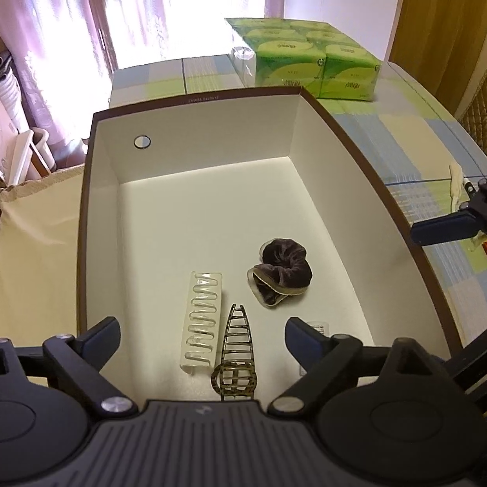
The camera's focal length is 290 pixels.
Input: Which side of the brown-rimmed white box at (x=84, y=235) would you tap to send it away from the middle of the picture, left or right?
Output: right
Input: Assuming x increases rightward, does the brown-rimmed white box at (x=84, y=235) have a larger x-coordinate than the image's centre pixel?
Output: no
